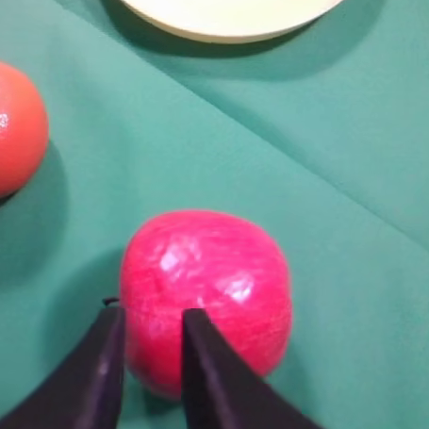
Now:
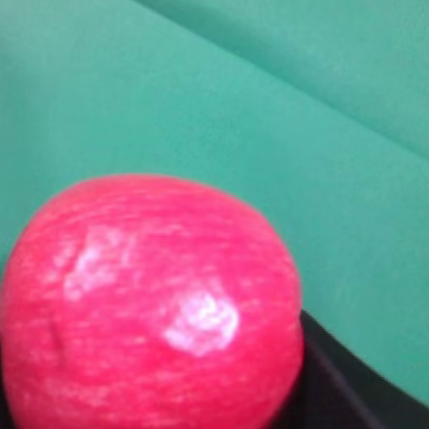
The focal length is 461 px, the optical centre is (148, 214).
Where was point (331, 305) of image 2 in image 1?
[306, 301]
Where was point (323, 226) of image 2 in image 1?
[305, 254]
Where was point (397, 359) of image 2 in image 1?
[344, 337]
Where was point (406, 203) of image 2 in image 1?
[354, 246]
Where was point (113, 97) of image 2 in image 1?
[186, 165]
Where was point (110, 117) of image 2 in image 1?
[183, 176]
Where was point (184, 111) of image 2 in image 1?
[227, 178]
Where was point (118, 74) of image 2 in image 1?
[190, 152]
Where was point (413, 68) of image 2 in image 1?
[362, 170]
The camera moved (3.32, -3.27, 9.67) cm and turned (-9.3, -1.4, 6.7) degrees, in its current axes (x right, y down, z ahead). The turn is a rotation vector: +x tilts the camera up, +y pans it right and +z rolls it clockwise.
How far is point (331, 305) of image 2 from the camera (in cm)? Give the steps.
Match in image 1: (306, 301)
Lens distortion: small
Corrected for the turn = (306, 301) rotated by (9.3, 1.4, -6.7) degrees = (321, 206)
Parallax in y = 206 - 305 = -99 px
Pixels from centre = 206 - 214 = -8 px
Depth = (focal length * move down - pixels from centre * move ahead) / parallax = (461 * (-3.27) - (-8) * 9.67) / (-99) = (-1507.47 - (-77.36)) / (-99) = -1430.11 / (-99) = 14.4 cm
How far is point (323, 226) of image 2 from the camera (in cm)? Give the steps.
Match in image 1: (305, 254)
Lens distortion: small
Corrected for the turn = (305, 254) rotated by (9.3, 1.4, -6.7) degrees = (317, 160)
Parallax in y = 160 - 226 = -66 px
Pixels from centre = 160 - 214 = -54 px
Depth = (focal length * move down - pixels from centre * move ahead) / parallax = (461 * (-3.27) - (-54) * 9.67) / (-66) = (-1507.47 - (-522.18)) / (-66) = -985.29 / (-66) = 14.9 cm
